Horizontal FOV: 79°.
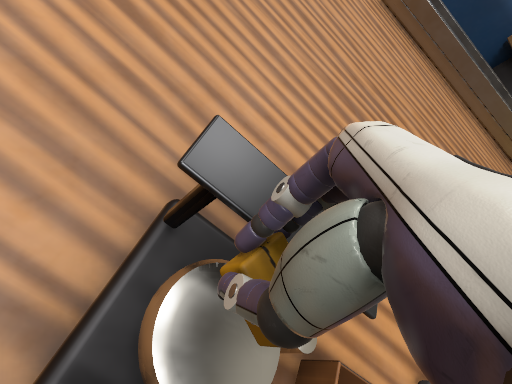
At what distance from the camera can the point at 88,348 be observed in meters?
0.22

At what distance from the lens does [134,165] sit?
0.32 metres

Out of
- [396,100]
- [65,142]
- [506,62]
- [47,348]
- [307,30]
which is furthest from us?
[506,62]

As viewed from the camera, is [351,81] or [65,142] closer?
[65,142]

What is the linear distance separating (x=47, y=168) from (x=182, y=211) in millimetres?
130

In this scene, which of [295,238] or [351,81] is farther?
[351,81]

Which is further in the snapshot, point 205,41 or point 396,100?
point 396,100

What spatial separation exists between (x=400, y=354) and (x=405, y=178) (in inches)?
19.08

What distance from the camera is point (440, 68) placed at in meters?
1.24

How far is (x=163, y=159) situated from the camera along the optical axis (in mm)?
347

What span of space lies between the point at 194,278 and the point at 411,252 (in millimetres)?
179

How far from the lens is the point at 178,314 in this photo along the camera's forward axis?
201mm

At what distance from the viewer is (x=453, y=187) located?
0.07m

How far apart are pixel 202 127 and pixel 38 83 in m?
0.17

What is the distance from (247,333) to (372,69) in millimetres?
816

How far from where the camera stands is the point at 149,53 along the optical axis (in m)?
0.40

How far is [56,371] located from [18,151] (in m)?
0.18

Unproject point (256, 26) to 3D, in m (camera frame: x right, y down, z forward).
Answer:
(0.001, -0.307, 0.571)

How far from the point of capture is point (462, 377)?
5.2 cm

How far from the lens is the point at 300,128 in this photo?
52.9cm

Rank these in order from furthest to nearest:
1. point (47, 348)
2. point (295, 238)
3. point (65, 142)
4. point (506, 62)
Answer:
point (506, 62), point (65, 142), point (47, 348), point (295, 238)

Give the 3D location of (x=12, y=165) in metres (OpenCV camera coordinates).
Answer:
(-0.205, -0.022, 0.259)

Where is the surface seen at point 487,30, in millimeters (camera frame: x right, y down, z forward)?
(1878, -1310, 2500)
